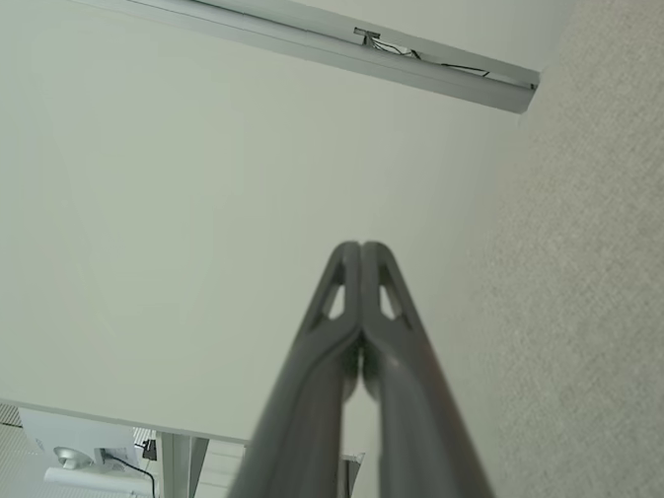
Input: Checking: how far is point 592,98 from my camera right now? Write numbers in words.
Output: twenty-seven centimetres
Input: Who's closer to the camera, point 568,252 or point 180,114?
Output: point 568,252
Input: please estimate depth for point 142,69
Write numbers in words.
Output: sixty-eight centimetres
